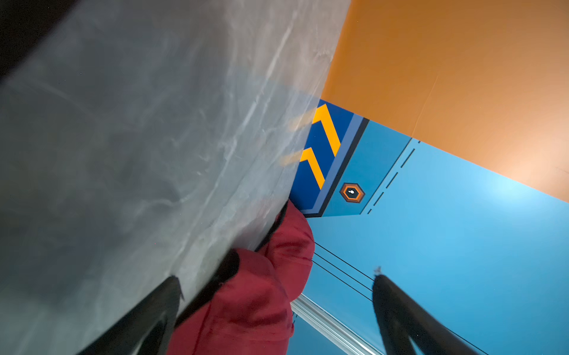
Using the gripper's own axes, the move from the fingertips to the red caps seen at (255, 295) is two centimetres to the left, twelve centimetres down and eight centimetres forward.
